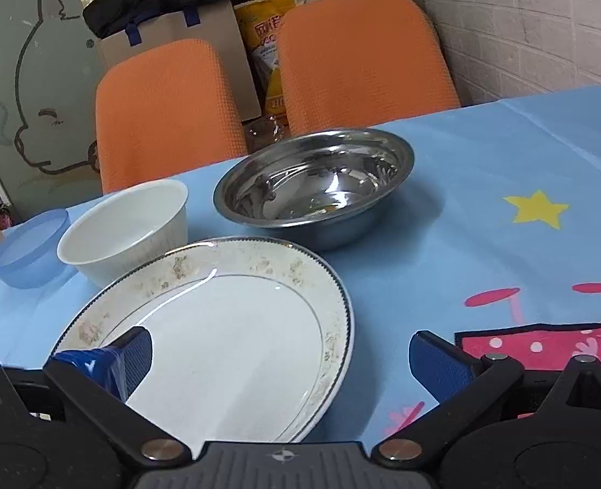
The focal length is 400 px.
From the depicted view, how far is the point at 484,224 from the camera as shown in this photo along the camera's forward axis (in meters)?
0.255

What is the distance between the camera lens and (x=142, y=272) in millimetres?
257

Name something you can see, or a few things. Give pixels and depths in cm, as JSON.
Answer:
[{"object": "rimmed plate", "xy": [220, 336], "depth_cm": 22.8}]

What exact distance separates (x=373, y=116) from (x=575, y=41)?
45.3cm

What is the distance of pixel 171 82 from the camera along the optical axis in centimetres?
79.9

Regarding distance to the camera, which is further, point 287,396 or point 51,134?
point 51,134

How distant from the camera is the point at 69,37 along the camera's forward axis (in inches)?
45.41

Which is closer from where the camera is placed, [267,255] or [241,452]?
[241,452]

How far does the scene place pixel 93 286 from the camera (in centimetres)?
31.1

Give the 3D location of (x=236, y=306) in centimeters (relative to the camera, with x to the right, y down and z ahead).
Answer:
(-3.8, 3.7, 23.9)

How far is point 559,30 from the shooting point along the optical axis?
513mm

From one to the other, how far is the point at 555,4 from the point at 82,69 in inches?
57.04

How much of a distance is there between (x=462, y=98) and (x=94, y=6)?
115.1 cm

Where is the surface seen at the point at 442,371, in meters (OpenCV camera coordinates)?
(0.041, 0.037, 0.109)

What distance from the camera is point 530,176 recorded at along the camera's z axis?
28.6 centimetres

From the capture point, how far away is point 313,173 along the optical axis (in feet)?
1.045

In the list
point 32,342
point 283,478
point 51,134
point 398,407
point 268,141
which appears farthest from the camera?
point 51,134

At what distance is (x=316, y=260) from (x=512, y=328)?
11.0 centimetres
